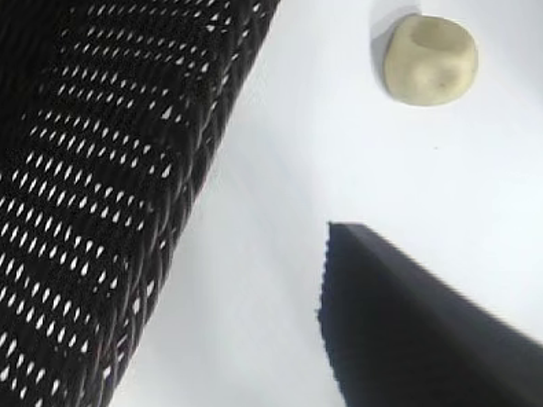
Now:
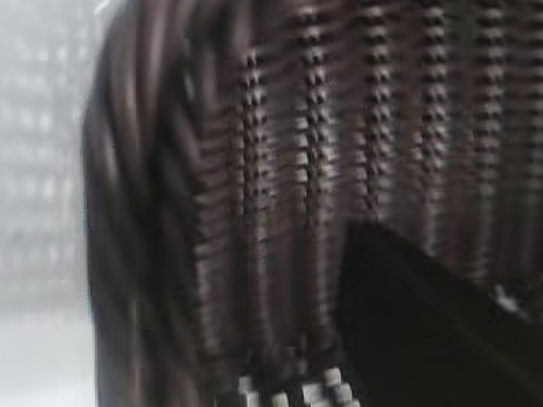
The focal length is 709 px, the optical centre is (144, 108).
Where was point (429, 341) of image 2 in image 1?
on the gripper
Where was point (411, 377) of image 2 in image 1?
on the gripper
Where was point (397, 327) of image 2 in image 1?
on the gripper
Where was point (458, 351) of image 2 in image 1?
on the gripper
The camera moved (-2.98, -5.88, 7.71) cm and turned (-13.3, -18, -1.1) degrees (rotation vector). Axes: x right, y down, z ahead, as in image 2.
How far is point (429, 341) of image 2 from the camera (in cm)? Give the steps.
Match in image 1: it moves with the camera, so can't triangulate
Estimated depth: about 9.8 cm
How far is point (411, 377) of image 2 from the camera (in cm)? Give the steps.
Match in image 1: it moves with the camera, so can't triangulate
Estimated depth: about 10.2 cm
